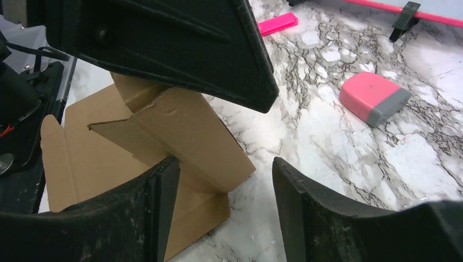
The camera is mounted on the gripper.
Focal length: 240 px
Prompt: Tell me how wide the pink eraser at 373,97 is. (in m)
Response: 0.054 metres, roughly.

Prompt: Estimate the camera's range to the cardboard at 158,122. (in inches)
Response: It's roughly 4.6 inches from the lens.

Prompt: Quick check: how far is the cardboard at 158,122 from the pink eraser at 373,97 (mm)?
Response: ~199 millimetres

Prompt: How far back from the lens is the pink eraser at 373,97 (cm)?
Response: 22.0 centimetres or so.

